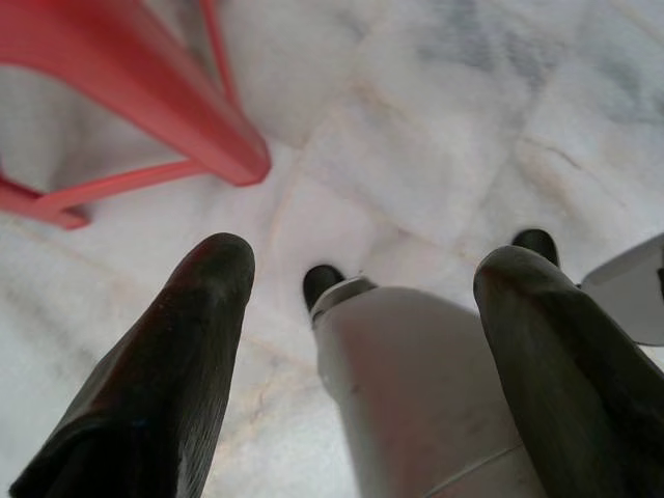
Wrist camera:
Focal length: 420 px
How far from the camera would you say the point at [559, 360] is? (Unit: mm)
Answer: 67 mm
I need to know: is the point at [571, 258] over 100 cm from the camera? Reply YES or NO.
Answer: NO
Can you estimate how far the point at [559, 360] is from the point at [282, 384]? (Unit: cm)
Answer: 60.5 cm
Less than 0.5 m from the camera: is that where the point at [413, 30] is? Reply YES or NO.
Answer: NO
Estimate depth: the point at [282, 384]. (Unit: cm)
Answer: 63.4 cm
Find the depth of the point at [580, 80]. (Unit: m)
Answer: 0.627 m
